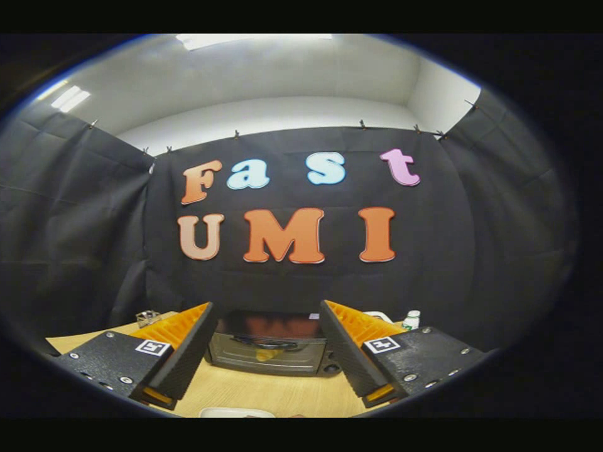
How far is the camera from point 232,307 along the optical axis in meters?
0.92

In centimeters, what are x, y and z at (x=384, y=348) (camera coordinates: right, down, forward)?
(4.1, 6.2, 6.9)

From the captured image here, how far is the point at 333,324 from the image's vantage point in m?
0.11

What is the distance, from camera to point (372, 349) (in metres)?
0.07

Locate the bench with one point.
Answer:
(262, 392)

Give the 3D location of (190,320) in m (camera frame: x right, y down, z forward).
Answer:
(-0.068, 0.070, 0.101)

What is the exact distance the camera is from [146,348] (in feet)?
0.17

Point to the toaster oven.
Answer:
[267, 351]

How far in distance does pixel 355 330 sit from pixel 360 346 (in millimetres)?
20

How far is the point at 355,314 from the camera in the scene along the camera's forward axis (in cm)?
12.0

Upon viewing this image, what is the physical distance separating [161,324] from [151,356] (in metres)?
0.04

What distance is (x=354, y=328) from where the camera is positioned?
10.3cm

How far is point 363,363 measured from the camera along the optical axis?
6.5 cm

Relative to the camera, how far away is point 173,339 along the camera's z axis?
0.07m
